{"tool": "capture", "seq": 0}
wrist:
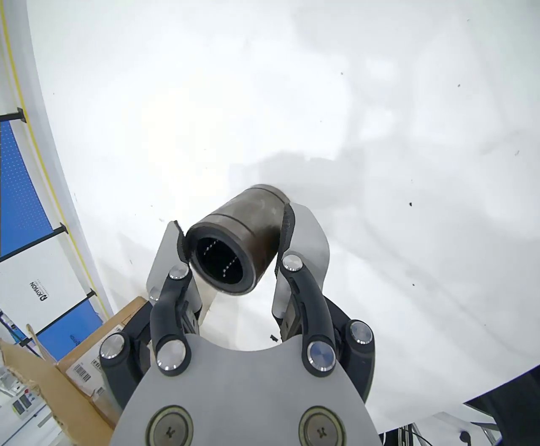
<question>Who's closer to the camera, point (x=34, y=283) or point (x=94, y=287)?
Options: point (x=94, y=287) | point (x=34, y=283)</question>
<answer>point (x=34, y=283)</answer>
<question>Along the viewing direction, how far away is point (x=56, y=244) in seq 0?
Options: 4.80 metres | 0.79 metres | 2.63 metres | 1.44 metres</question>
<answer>2.63 metres</answer>
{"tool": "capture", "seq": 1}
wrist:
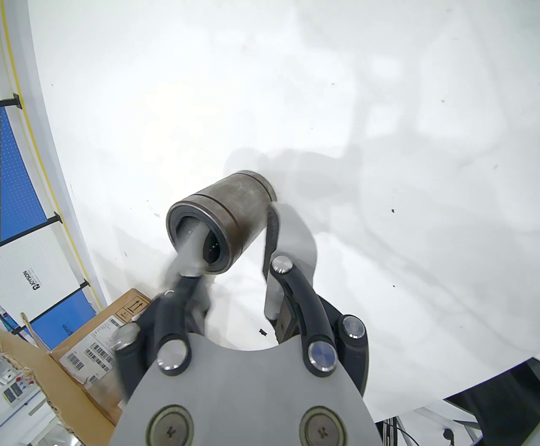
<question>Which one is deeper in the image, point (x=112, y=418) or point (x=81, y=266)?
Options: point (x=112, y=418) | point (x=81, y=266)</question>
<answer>point (x=81, y=266)</answer>
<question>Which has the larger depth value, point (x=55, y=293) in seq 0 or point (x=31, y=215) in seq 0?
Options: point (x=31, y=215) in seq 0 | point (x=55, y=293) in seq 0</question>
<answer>point (x=55, y=293) in seq 0</answer>
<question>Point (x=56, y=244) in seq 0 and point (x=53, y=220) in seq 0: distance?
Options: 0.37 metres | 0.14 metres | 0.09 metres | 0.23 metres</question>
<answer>0.37 metres</answer>
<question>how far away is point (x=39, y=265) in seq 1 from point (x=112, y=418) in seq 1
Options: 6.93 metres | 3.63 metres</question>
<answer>3.63 metres</answer>
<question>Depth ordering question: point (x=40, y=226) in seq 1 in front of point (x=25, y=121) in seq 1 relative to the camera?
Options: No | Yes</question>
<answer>No</answer>
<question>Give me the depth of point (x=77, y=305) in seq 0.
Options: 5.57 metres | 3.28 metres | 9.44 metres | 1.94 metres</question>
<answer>3.28 metres</answer>
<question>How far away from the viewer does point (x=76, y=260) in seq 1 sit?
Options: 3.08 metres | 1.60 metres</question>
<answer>3.08 metres</answer>
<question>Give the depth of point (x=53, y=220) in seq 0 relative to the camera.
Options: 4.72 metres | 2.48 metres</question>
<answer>2.48 metres</answer>
